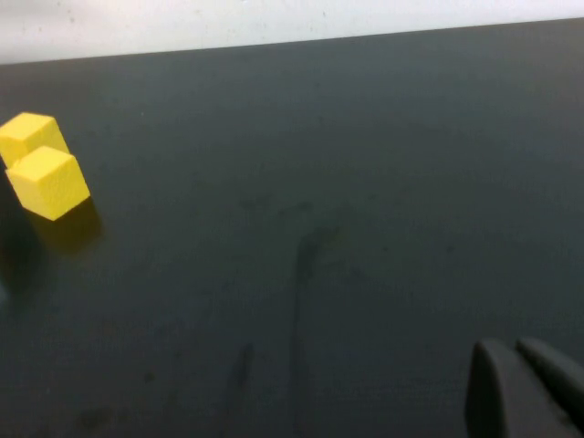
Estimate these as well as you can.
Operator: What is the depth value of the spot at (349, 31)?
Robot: 62.3cm
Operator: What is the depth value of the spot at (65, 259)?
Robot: 37.7cm
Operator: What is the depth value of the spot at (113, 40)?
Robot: 63.7cm
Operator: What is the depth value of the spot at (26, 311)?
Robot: 34.6cm
